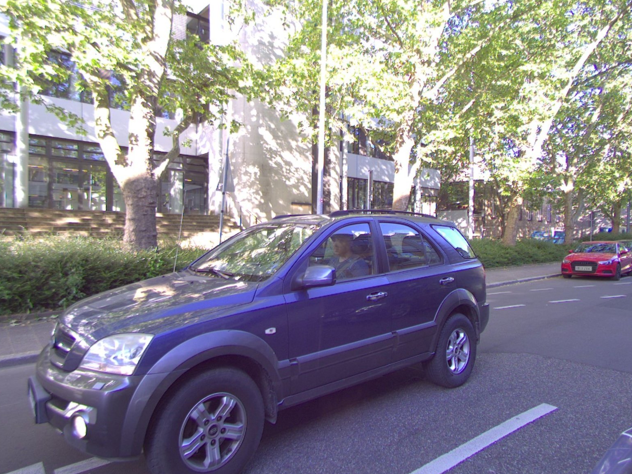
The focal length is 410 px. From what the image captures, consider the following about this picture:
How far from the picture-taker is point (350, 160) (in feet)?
97.6

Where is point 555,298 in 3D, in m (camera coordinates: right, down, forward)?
(5.86, 1.45, 10.06)

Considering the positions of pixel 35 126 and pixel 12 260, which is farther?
pixel 35 126

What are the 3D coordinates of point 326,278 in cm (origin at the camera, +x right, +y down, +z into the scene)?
(9, 38, 390)

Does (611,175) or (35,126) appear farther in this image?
(611,175)

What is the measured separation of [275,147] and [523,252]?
12711 mm

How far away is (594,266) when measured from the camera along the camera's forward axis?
1480 centimetres

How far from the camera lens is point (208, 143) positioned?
68.5ft

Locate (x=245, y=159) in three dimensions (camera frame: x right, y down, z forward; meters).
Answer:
(-3.30, -3.49, 18.95)

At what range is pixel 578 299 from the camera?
960 cm

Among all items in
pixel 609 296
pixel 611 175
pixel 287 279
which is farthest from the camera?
pixel 611 175

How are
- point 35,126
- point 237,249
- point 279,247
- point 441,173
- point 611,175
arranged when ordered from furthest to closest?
point 441,173
point 611,175
point 35,126
point 237,249
point 279,247

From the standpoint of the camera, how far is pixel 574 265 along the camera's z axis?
15392 mm

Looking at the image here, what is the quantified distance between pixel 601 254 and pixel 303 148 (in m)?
13.4

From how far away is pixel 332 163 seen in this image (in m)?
22.0

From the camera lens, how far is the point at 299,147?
2047 cm

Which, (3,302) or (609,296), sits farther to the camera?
(609,296)

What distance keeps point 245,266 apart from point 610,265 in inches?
629

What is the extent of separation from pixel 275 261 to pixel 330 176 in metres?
19.0

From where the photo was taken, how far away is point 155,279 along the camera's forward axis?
3.19 m

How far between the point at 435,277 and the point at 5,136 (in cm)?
1972

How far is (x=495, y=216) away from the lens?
5007 cm

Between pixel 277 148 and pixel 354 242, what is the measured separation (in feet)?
54.1
